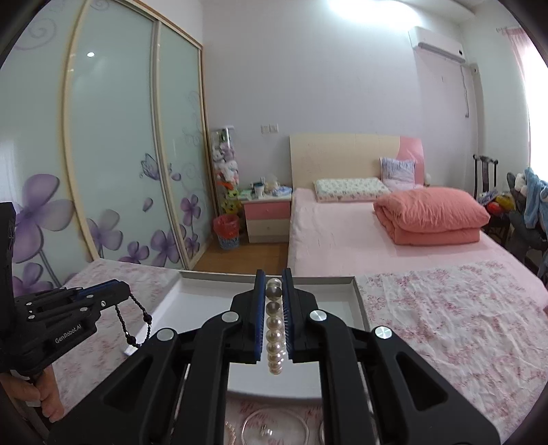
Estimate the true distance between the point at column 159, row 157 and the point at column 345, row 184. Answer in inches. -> 62.8
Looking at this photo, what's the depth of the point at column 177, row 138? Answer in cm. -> 158.7
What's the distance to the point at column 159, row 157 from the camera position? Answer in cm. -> 136.5
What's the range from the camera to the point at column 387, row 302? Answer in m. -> 0.303
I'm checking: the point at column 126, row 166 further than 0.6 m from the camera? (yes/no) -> yes
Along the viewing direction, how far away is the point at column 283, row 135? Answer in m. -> 2.065
